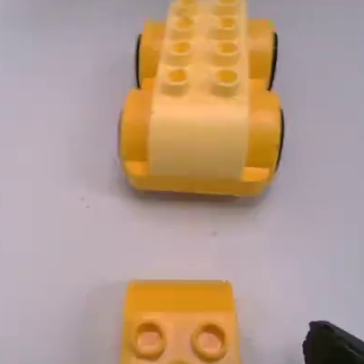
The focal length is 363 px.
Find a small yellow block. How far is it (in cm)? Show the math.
Pixel: (179, 354)
Edge pixels: (119, 355), (239, 355)
Span in pixels = 239 − 119 = 120 px
Physical span ≈ 3.2 cm
Distance = focal length × physical span ÷ span in pixels = 363 × 3.2 ÷ 120 = 9.7 cm
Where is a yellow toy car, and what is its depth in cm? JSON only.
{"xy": [200, 144], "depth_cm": 12.2}
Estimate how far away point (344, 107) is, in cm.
16.7
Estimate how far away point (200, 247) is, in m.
0.136
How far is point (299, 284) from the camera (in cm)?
12.4
